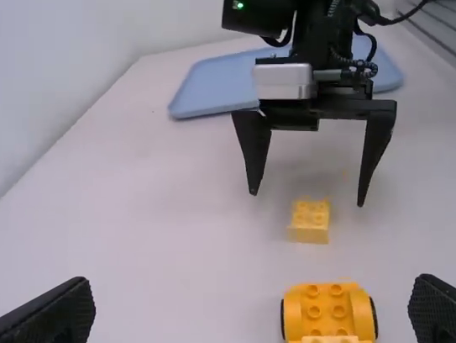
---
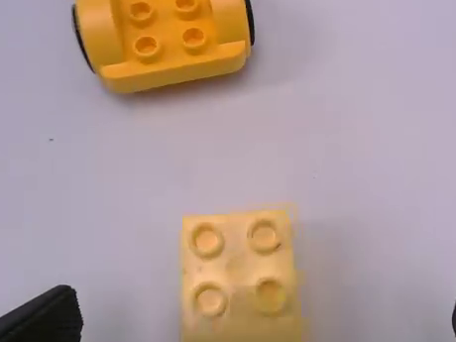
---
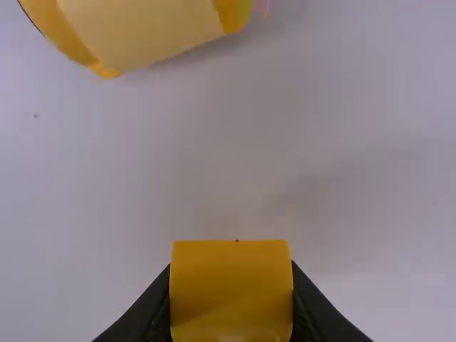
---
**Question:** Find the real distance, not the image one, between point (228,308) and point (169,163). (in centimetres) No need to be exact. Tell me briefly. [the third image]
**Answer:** Roughly 6 cm in a straight line.

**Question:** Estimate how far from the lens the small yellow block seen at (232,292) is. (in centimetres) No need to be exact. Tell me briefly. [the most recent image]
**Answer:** 8 cm or so.

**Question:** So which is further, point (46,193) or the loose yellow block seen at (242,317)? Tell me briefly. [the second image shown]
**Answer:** point (46,193)

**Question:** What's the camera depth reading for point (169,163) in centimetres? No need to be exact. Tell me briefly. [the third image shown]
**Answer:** I'd estimate 12 cm.

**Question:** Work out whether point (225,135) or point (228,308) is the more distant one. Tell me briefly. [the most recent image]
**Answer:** Point (225,135) is the more distant one.

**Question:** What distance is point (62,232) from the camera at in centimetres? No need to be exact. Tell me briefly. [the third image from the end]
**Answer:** Roughly 38 cm from the viewpoint.

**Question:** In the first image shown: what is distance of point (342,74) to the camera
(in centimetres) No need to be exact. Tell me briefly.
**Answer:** Somewhere near 23 cm.

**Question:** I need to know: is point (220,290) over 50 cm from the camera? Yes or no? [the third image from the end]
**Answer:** no

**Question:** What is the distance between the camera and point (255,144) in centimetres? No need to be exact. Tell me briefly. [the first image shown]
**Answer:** Point (255,144) sits about 30 cm away.

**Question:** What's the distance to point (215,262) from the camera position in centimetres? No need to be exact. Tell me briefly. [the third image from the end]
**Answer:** The camera is 29 cm from point (215,262).

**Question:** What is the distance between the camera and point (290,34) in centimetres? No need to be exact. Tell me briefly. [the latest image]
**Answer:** Looks like 10 cm.

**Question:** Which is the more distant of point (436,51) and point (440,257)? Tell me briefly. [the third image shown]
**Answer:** It's point (440,257).

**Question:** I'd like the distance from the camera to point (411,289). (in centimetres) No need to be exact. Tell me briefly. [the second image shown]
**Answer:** That's 12 cm.

